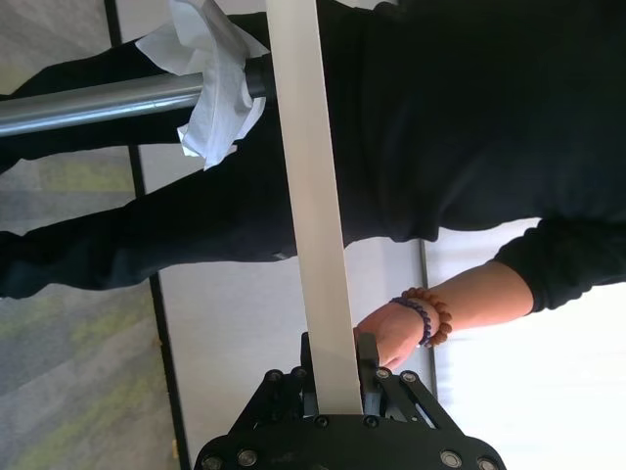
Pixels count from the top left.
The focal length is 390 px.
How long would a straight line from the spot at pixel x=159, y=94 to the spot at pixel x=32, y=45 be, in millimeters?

About 1034 mm.

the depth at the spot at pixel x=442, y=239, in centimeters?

About 124.2 cm.

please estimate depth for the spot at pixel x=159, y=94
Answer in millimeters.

About 301 mm.

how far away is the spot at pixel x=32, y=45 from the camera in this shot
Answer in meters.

About 1.020 m.

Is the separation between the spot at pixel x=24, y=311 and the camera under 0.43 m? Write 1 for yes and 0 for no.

0

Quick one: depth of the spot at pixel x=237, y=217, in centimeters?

About 58.8 cm.

